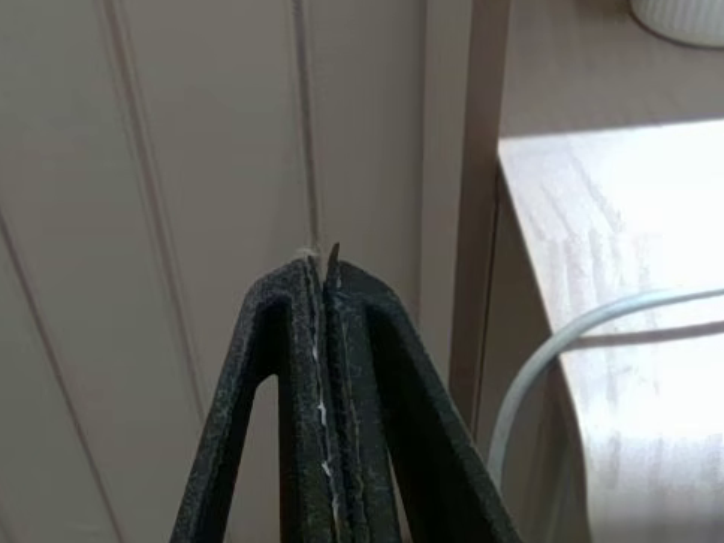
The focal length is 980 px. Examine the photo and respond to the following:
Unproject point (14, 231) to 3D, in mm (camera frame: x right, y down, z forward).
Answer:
(-269, -32, 730)

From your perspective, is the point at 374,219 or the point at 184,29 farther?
the point at 374,219

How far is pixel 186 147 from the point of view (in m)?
0.704

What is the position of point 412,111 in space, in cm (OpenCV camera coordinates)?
(3.3, -11.2, 70.8)

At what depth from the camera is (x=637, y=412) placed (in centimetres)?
39.3

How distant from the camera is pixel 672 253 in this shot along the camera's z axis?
451 millimetres

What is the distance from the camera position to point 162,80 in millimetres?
663

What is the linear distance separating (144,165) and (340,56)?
16.3cm

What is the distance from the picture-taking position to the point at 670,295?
42.5 centimetres

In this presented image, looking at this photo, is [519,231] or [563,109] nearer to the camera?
[519,231]

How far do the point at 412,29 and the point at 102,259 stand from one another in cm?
29.8

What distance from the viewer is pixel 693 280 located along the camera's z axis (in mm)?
439

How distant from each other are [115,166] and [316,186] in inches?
5.93

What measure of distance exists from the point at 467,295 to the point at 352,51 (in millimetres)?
202

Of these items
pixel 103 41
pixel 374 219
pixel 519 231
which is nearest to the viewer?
pixel 519 231

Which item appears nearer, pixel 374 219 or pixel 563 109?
pixel 563 109

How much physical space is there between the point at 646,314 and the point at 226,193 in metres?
0.391

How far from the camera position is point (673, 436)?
388 millimetres

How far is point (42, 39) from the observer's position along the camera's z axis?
0.628m

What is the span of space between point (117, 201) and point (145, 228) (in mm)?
34

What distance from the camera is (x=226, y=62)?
0.662m

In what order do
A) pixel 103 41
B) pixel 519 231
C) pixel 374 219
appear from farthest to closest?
pixel 374 219, pixel 103 41, pixel 519 231

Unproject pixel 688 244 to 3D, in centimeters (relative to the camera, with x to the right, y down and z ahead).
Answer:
(14.2, -1.1, 45.4)
